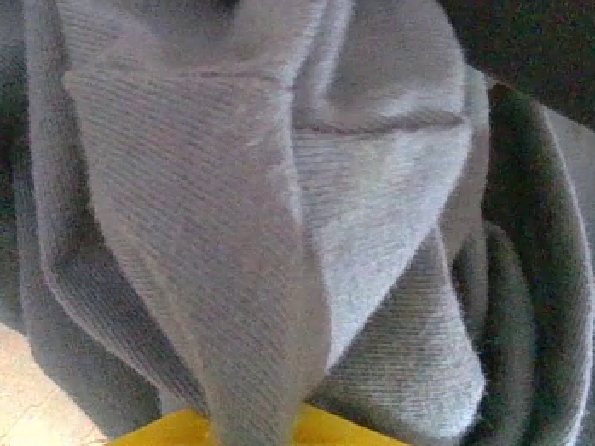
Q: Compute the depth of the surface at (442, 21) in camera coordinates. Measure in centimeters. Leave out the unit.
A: 8.2
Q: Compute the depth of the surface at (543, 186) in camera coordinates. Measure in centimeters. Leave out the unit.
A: 14.7
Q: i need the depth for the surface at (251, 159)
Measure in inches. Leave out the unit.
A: 2.6
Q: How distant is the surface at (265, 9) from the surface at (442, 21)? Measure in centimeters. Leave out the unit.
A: 2.4
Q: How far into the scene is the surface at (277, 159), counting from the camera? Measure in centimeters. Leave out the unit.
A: 6.5
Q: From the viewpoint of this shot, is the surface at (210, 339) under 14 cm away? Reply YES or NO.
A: YES
